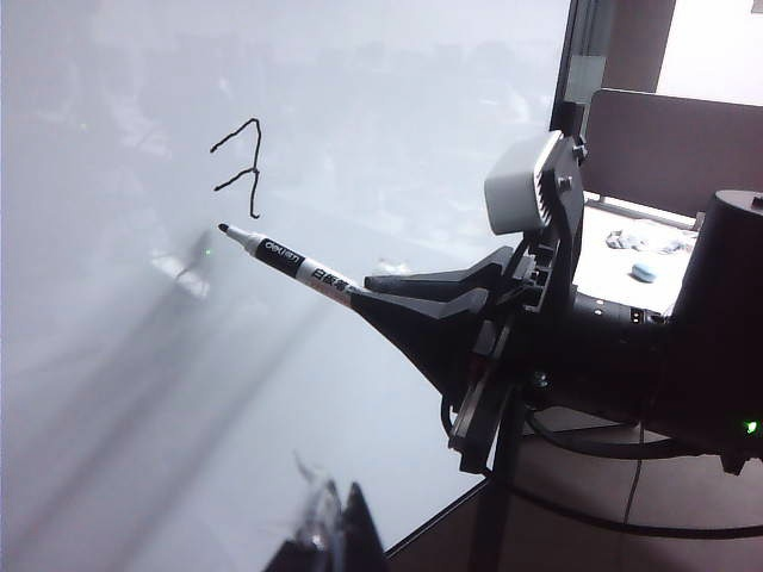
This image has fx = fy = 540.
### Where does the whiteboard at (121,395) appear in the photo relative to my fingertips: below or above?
In the photo, the whiteboard at (121,395) is above the fingertips.

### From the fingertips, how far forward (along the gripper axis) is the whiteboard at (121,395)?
Projected onto the approach axis, the distance from the fingertips to the whiteboard at (121,395) comes to 0.186 m.

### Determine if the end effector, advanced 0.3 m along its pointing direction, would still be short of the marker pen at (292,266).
No.

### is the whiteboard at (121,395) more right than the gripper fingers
No.

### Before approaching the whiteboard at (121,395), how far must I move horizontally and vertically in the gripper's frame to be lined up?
To center the whiteboard at (121,395) on the tool axis, the gripper moves 0.154 m to the left and 0.134 m down.

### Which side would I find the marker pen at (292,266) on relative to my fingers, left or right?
To bring the tool in line with the marker pen at (292,266), nudge it left.

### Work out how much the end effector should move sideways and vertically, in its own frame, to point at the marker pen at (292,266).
The alignment correction needed for the marker pen at (292,266) in gripper coordinates is 0.049 m to the left and 0.060 m down.

